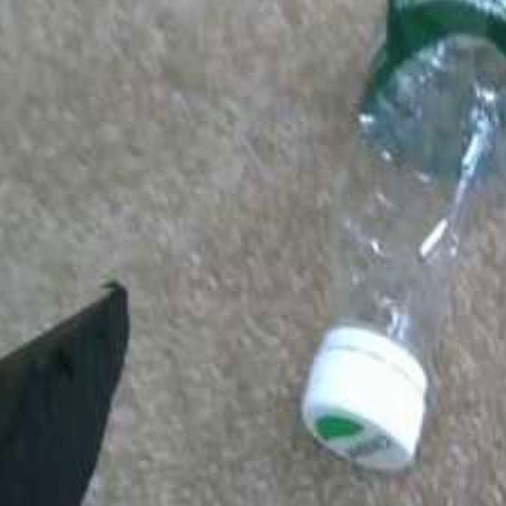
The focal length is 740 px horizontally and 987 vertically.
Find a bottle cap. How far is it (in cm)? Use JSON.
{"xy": [362, 408], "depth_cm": 18.6}
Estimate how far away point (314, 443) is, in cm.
21.5
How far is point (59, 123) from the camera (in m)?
0.26
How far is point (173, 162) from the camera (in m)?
0.26
